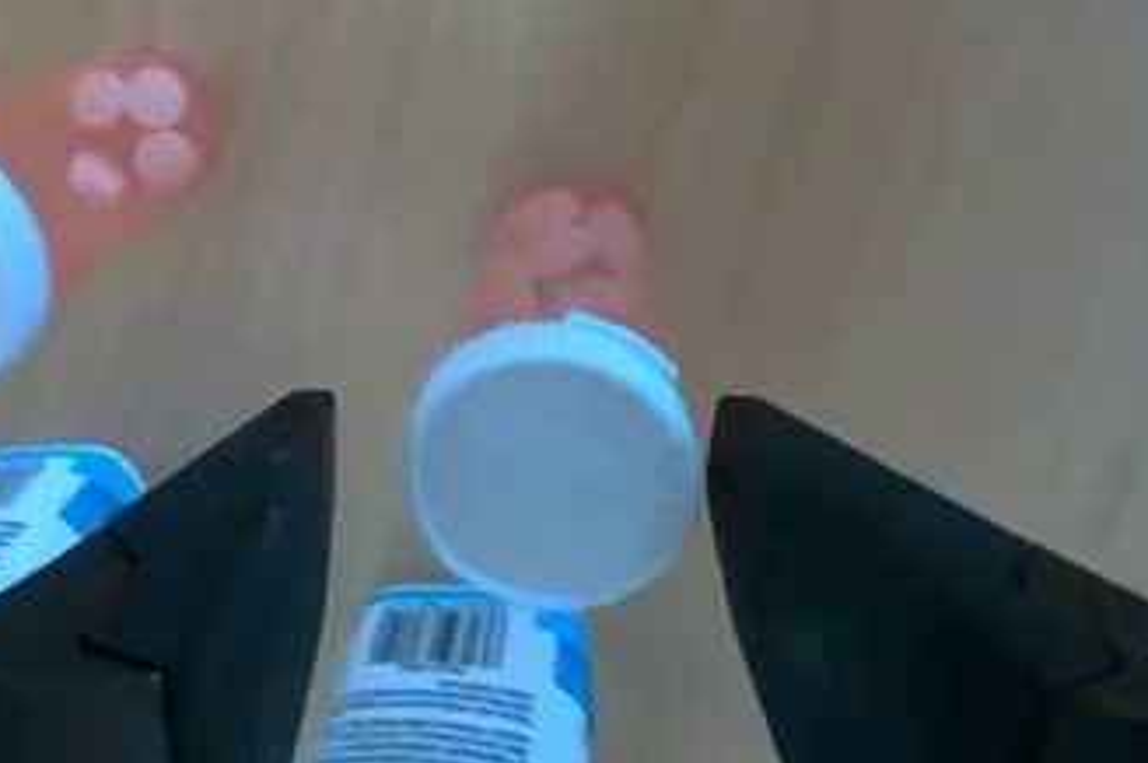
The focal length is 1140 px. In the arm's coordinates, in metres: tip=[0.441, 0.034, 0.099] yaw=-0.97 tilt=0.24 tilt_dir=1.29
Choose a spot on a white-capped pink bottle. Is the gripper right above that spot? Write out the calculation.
White-capped pink bottle: at (551, 456)
Spot straight below the gripper: (517, 437)
Error right in the picture ≈ 0.003 m
Error up in the picture ≈ 0.001 m
Picture right, in the arm's axes = (cos(yaw), sin(yaw)) = (cos(-0.97), sin(-0.97)) = (0.565, -0.825)
Picture up, in the arm's axes = (-sin(yaw), cos(yaw)) = (0.825, 0.565)
Move = error right * picture right + error up * picture up = 0.003 * (0.565, -0.825) + 0.001 * (0.825, 0.565) = (0.003, -0.002) m
Target = tip + move = (0.441, 0.034) + (0.003, -0.002) = (0.444, 0.032) m
Length of the move = sqrt(0.003^2 + (-0.002)^2) = 0.004 m
Lined up (within 0.02 m)? 0.004 < 0.02, so yes
